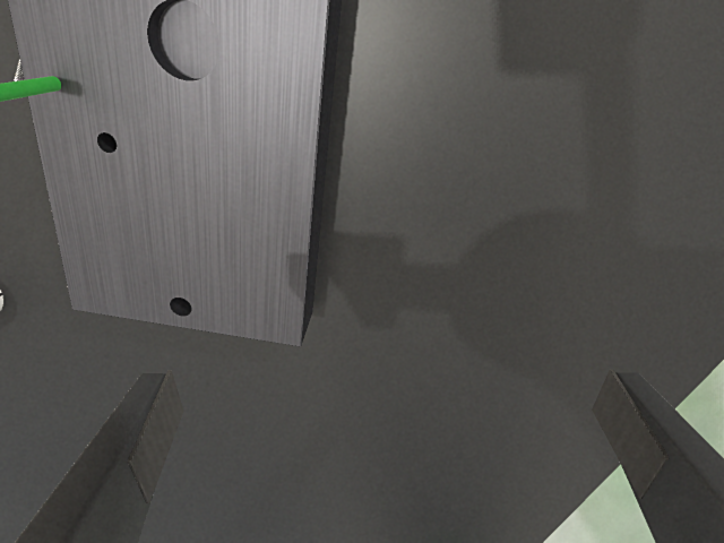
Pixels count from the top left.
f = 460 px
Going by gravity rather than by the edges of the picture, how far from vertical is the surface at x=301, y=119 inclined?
About 90°.
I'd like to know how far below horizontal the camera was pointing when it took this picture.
About 61°.
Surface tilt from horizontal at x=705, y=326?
About 0°.
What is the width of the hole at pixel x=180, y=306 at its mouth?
About 1 cm.
